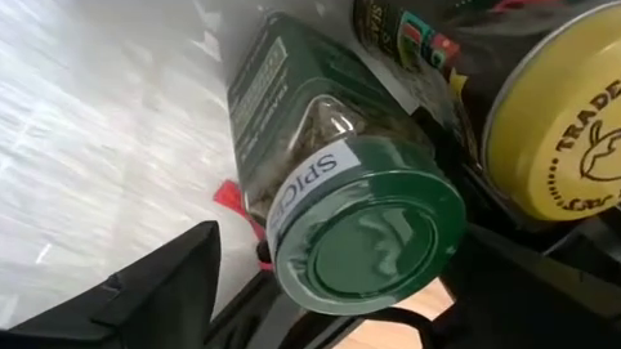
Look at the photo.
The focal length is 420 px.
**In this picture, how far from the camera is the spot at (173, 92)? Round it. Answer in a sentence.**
I'd say 0.17 meters.

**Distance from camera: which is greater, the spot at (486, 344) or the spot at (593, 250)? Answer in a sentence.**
That's the spot at (593, 250).

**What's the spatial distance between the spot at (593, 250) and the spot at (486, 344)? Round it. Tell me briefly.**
Looks like 0.05 meters.

